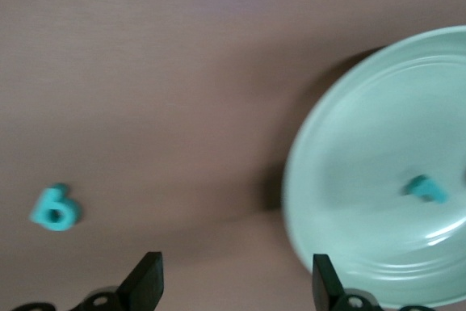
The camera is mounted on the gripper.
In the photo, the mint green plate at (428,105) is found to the right of the gripper.
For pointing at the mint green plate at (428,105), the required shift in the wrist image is up.
